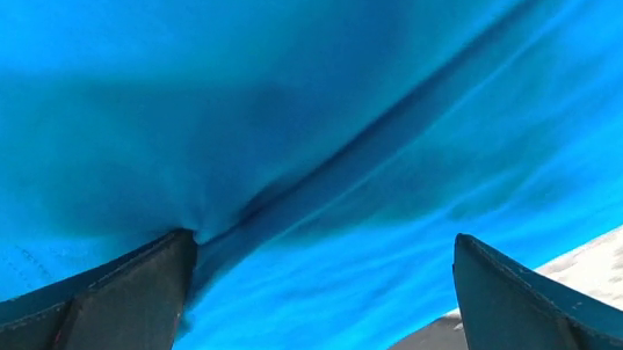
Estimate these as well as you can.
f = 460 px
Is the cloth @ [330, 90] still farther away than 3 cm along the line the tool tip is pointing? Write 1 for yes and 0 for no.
0

